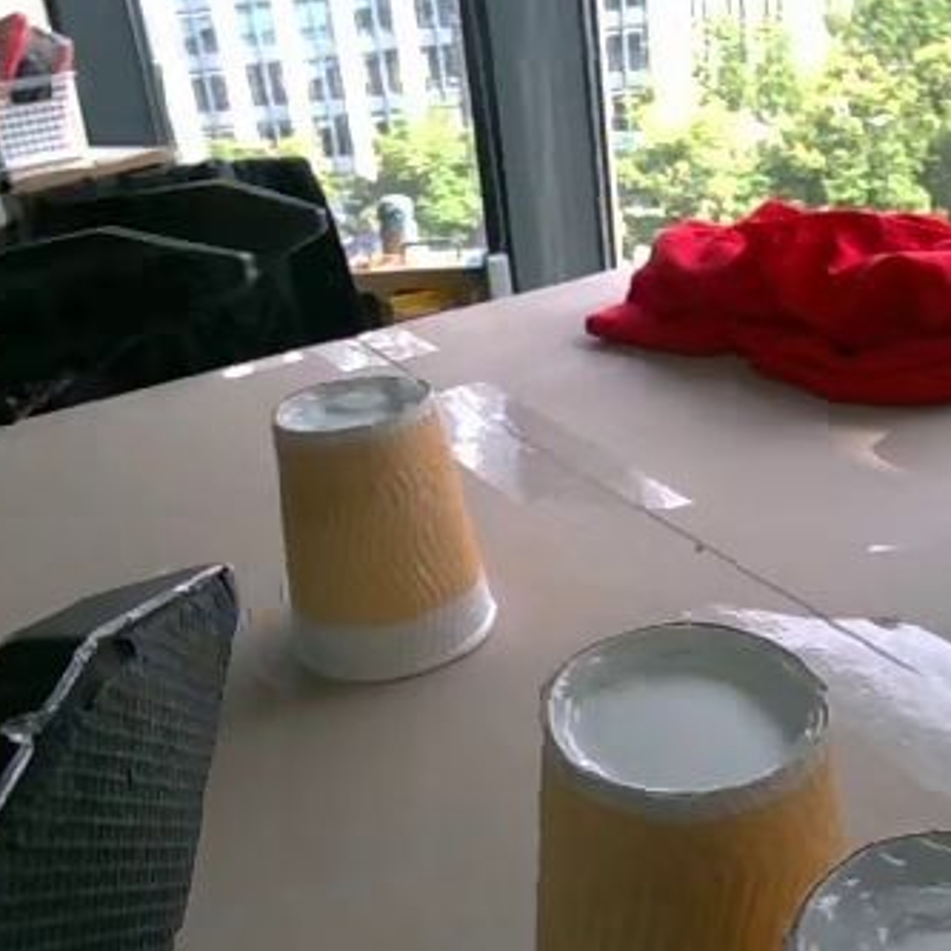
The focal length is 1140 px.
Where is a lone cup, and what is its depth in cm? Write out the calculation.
Pixel: (378, 524)
Edges: (333, 380), (408, 679)
Span in the image = √((408 - 333)² + (679 - 380)²) = 308 px
True span ≈ 10.2 cm
Depth = focal length · true span / span in the image = 1140 · 10.2 / 308 = 37.8 cm
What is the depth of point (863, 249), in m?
0.598
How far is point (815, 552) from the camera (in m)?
0.424
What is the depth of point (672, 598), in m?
0.404
